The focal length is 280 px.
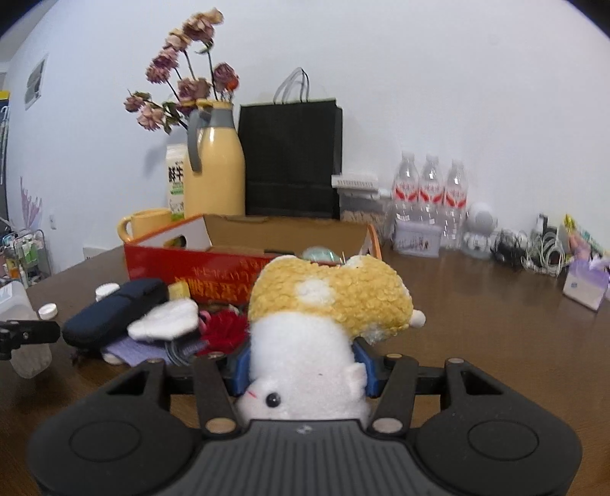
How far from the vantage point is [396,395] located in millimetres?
69

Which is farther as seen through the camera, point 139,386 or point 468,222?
point 468,222

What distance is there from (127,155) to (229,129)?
0.633m

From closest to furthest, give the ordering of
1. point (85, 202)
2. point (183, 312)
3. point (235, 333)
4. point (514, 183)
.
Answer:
point (235, 333) → point (183, 312) → point (514, 183) → point (85, 202)

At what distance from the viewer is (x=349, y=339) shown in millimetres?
126

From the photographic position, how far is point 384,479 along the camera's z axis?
4.0 centimetres

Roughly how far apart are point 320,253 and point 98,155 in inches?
45.91

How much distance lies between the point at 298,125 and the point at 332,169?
5.24 inches

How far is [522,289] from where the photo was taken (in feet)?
1.396

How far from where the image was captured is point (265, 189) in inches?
25.68

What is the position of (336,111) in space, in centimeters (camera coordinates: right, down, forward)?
(6.7, -35.4, 53.9)

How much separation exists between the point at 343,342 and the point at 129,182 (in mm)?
1104

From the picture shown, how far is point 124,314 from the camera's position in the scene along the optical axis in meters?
0.233

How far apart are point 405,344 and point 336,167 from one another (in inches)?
18.20

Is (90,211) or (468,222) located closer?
(468,222)

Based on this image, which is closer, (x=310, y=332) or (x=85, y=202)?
(x=310, y=332)

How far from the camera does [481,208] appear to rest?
1.882 ft

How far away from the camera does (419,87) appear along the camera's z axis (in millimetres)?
562

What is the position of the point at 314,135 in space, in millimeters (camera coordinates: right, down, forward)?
(21, -310, 575)

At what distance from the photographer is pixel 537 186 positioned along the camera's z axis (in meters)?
0.550

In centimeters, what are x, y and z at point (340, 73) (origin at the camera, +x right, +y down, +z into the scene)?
(9.3, -52.8, 60.2)

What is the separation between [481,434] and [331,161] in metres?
0.604

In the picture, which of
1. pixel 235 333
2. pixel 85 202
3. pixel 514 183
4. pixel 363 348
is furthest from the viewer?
pixel 85 202
